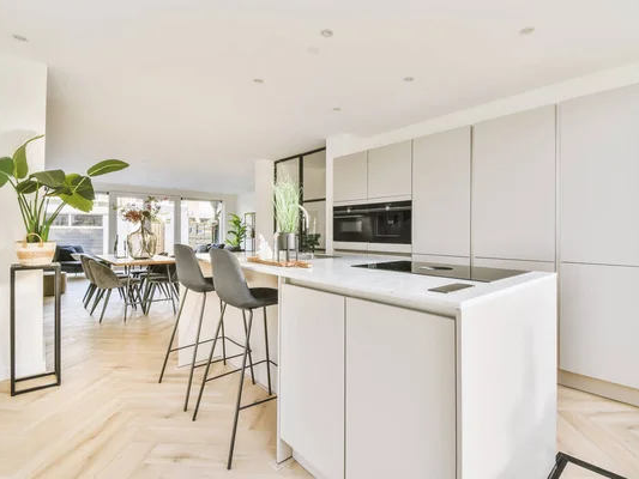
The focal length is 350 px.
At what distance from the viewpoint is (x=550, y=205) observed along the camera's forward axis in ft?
8.30

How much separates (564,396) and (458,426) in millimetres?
2011

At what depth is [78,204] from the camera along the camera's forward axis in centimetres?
256

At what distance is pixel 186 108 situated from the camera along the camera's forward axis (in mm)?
3567

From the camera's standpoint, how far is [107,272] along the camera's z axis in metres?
4.36

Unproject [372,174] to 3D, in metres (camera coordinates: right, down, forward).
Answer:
(0.60, -0.73, 3.91)

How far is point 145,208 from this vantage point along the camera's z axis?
4.89m

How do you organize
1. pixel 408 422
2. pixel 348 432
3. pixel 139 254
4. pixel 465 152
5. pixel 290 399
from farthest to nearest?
pixel 139 254, pixel 465 152, pixel 290 399, pixel 348 432, pixel 408 422

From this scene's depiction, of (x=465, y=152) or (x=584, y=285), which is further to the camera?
(x=465, y=152)

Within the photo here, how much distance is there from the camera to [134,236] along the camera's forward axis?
4886mm

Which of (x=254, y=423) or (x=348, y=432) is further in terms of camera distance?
(x=254, y=423)

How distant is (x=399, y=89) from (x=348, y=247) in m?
1.86

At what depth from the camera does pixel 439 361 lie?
1065mm

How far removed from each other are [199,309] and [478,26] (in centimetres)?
286

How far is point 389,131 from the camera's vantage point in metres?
4.21

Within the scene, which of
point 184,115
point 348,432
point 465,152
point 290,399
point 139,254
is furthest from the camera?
point 139,254

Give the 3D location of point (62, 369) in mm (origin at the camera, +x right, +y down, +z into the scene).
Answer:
(-2067, 1051, 2880)

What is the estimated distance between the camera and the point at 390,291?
1.15 meters

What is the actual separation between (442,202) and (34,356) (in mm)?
3558

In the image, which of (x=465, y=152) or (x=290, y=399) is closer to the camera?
(x=290, y=399)

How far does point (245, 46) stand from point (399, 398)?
2.29 metres

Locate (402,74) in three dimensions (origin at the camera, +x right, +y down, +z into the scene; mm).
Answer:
(657, -1303, 2751)

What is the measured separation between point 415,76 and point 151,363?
323 centimetres
